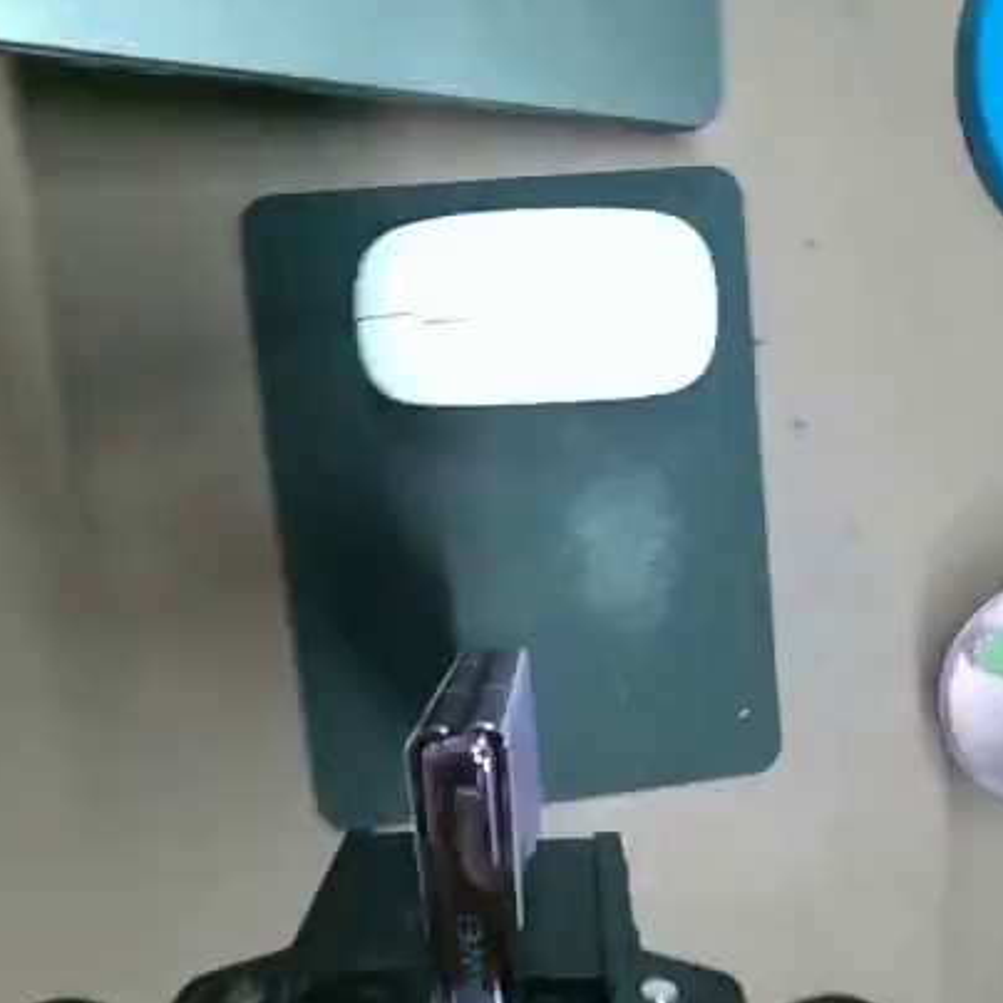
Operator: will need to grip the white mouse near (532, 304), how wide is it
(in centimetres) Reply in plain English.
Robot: Measured across, the white mouse near (532, 304) comes to 5.8 centimetres.
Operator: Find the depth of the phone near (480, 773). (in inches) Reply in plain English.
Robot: Relative to the camera, the phone near (480, 773) sits at a depth of 4.7 inches.
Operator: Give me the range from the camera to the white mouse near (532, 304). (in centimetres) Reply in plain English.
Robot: The white mouse near (532, 304) has a depth from the camera of 28.9 centimetres.
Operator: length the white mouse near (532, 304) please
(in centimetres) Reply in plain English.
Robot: The overall length of the white mouse near (532, 304) works out to 11.4 centimetres.
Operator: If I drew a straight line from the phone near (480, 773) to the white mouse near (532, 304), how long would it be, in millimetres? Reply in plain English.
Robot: The distance from the phone near (480, 773) to the white mouse near (532, 304) is 200 millimetres.
